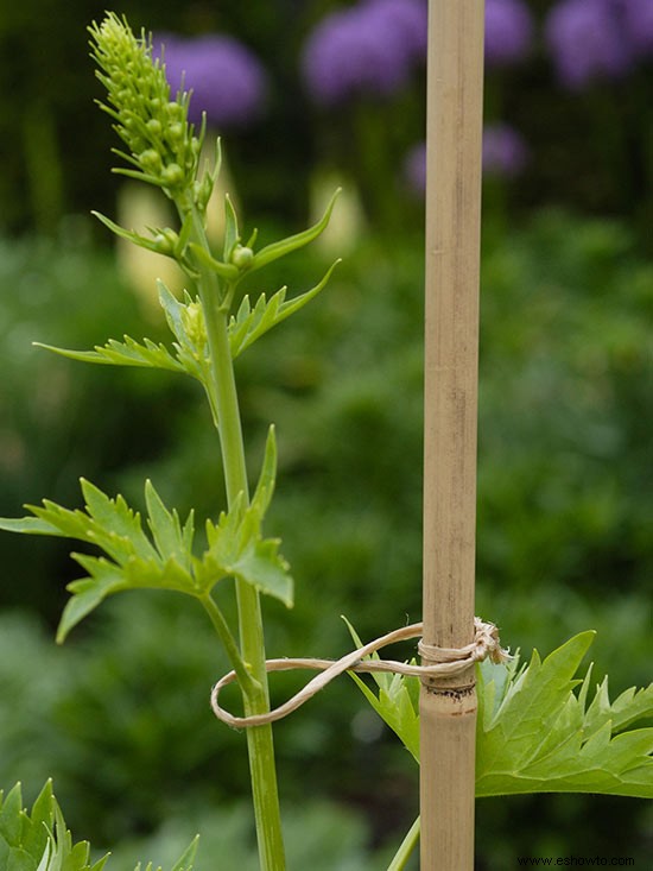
How long is the green flower buds near (146,111), as best you can tell?
5.4 centimetres
How long is the plant leaf near (124,354), as best you can tell?
4.4 centimetres
Report the depth value at the garden twine near (361,664).
51.7 centimetres
What is the Euclidean distance between the plant leaf near (124,354) and the green flower buds near (146,111)?
6.7 centimetres
